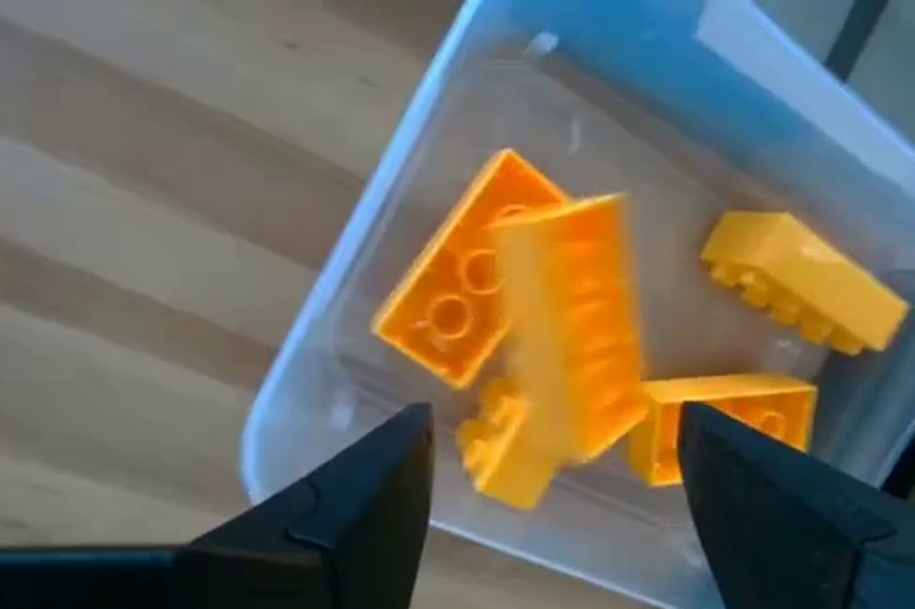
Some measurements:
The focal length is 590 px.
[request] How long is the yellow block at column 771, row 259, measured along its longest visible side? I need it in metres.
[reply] 0.071 m.
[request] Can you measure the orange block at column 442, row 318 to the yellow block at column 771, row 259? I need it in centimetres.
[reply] 10.9 cm.
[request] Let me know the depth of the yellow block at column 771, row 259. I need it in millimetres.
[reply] 190 mm.
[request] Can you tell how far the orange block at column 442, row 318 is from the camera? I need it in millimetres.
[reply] 164 mm.
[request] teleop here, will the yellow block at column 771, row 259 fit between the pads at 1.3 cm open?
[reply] No.
